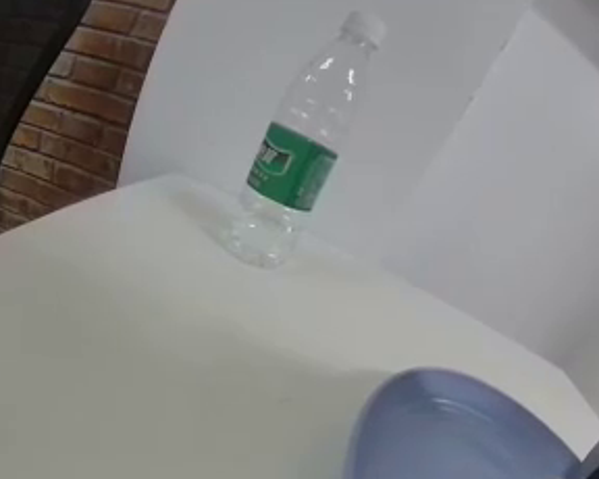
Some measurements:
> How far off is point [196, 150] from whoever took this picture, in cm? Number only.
43.9
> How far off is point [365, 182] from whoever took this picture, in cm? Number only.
43.1
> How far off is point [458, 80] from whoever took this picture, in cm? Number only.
38.7
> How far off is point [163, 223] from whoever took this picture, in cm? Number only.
28.9
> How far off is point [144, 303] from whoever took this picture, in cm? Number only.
18.3
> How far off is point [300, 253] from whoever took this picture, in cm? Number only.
36.9
